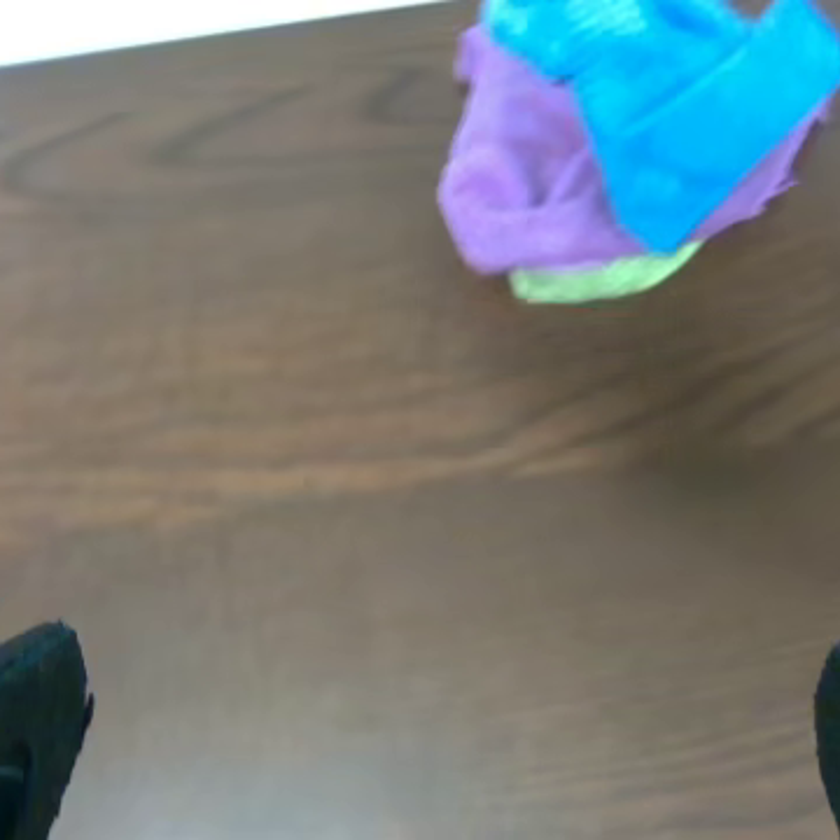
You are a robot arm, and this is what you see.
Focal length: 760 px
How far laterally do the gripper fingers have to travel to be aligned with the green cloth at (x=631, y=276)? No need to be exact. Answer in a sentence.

The TCP must translate sideways to align with the green cloth at (x=631, y=276), by 96 mm right.

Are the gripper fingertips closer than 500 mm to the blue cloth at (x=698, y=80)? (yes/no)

Yes.

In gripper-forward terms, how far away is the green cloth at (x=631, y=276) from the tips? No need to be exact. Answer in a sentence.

The fingertips would come level with the green cloth at (x=631, y=276) after a forward move of 327 mm.

